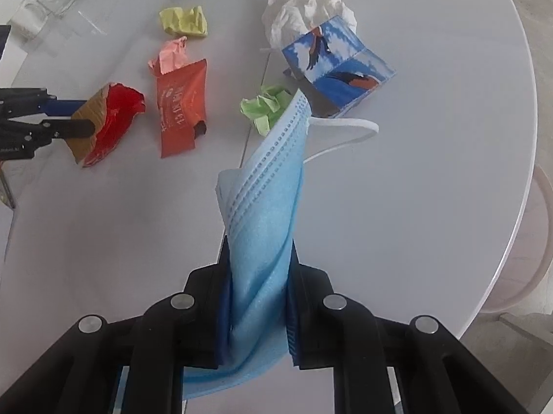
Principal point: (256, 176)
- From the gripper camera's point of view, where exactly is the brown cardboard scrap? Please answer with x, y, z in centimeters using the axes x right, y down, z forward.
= (-14.7, -5.9, 24.7)
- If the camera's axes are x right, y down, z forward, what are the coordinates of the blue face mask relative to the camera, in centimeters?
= (0.2, 1.5, 9.2)
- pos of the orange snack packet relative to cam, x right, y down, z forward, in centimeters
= (-6.2, -5.0, 23.3)
